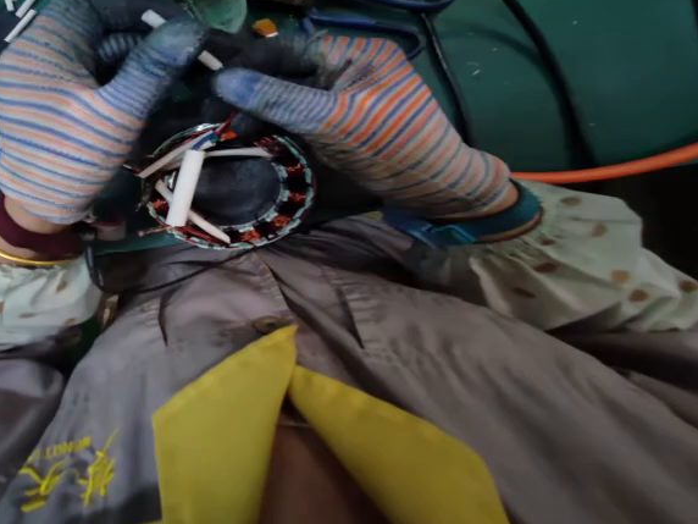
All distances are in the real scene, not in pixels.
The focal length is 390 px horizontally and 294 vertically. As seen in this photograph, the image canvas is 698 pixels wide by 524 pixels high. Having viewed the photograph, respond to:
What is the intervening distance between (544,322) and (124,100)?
29.5 cm

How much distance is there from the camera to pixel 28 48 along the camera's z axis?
0.095m

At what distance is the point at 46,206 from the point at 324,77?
0.510ft

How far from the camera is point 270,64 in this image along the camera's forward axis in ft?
0.548

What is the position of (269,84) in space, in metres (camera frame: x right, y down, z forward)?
(-0.028, -0.102, 0.163)

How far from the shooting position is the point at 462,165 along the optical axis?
218mm

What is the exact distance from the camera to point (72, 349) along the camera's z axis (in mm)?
273

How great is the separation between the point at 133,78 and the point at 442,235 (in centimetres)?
19.9

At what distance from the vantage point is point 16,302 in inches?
7.17

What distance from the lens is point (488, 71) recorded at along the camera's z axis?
31.2 centimetres

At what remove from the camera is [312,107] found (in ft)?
0.568

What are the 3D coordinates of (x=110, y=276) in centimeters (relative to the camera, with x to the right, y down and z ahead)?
(-27.8, 3.8, 43.9)

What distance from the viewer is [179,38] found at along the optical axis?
0.392 feet

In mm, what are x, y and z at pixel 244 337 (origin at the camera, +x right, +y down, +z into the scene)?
(-52, 54, 220)

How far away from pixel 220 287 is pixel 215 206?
0.305ft

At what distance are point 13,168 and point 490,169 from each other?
226 mm

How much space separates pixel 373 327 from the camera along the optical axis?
249 mm
